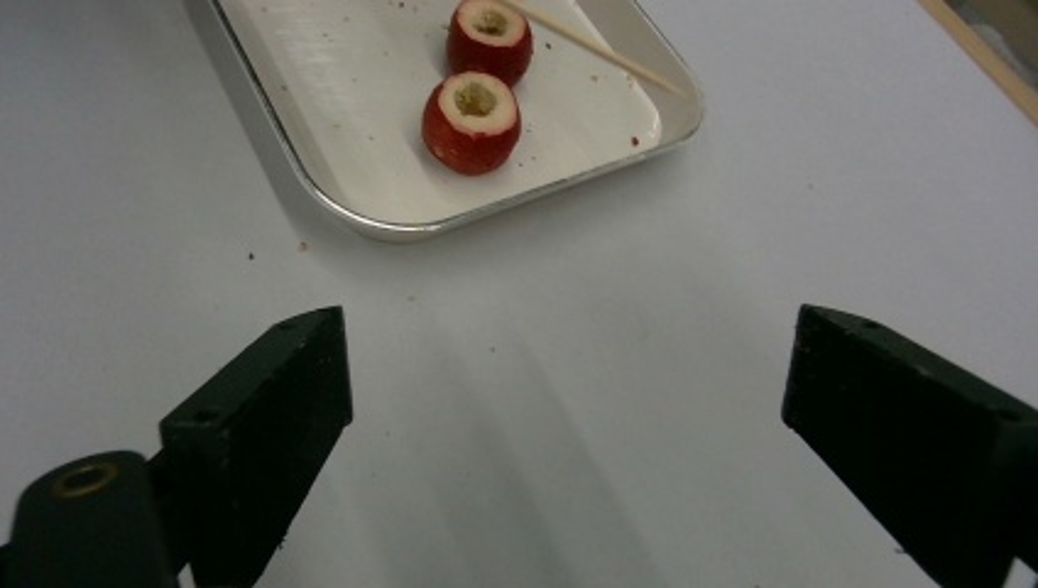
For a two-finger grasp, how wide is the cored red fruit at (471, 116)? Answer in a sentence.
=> The cored red fruit at (471, 116) is roughly 2.9 cm across.
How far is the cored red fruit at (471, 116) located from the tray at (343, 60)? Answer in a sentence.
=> A straight line from the cored red fruit at (471, 116) to the tray at (343, 60) would be 5.3 cm long.
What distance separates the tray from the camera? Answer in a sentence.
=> The distance from the camera to the tray is 17.9 cm.
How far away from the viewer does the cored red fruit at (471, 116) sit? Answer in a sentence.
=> The camera depth at the cored red fruit at (471, 116) is 16.4 cm.
